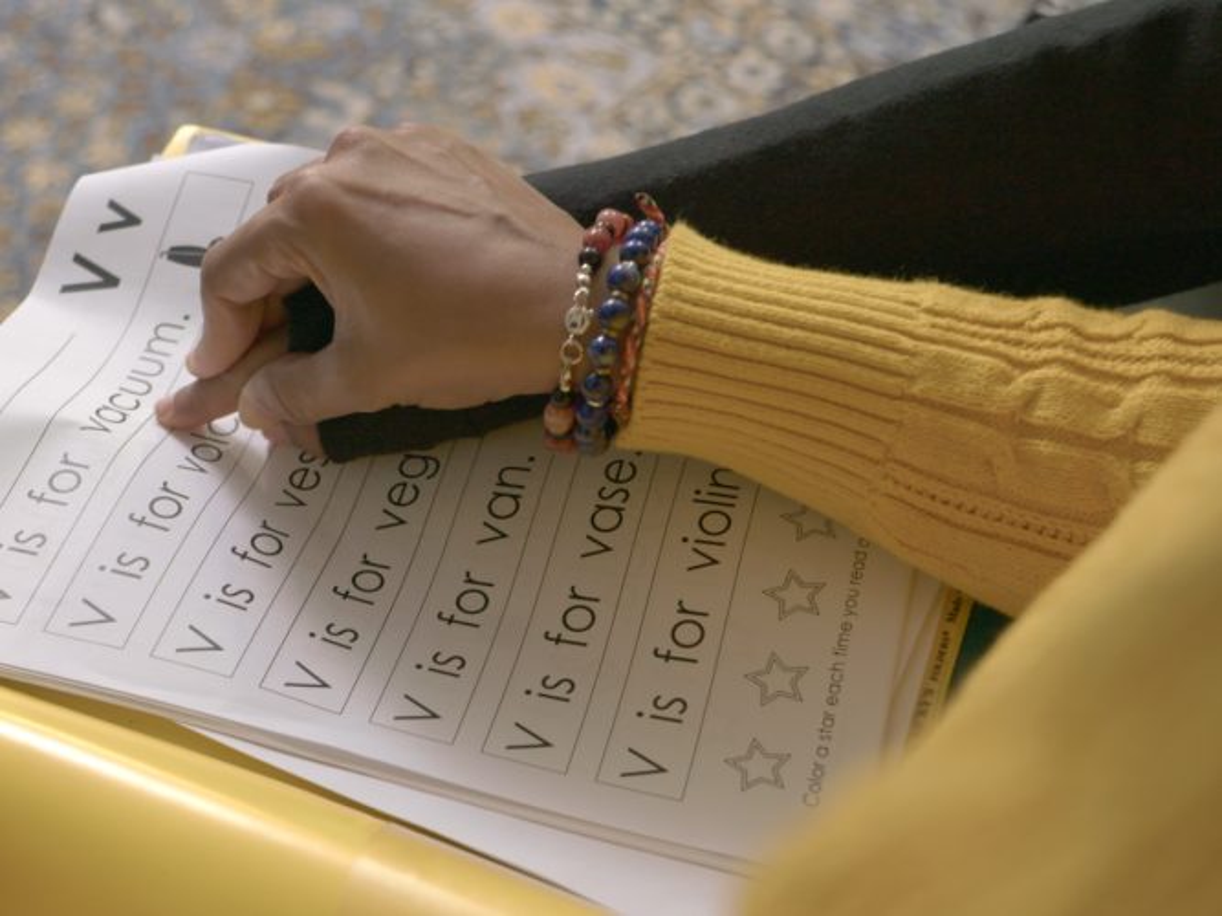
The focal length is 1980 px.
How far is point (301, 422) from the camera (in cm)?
54.6
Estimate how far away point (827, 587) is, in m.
0.52
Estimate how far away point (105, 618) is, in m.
0.52
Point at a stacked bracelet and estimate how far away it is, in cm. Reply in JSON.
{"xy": [612, 334], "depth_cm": 52.0}
